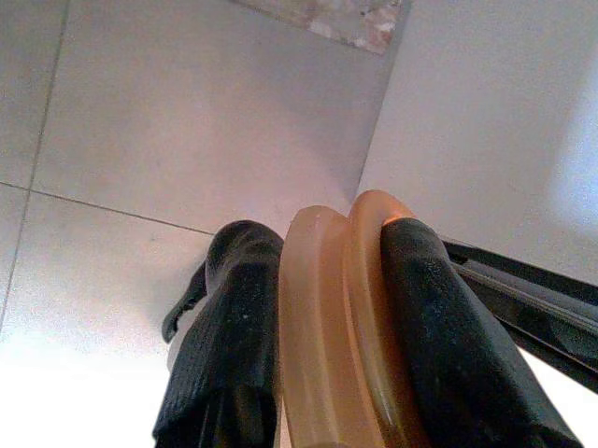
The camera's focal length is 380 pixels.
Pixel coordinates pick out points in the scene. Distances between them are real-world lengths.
Please estimate how far point [579, 85] lies from point [397, 24]. 41.5cm
Depth reading at point [164, 178]? 61.0cm
Of point [288, 170] and point [579, 85], which sits deeper in the scene? point [288, 170]
What's the depth of point [397, 24] in this frame? 62.7cm
Find the distance between point [514, 178] and the camera. 32.6cm
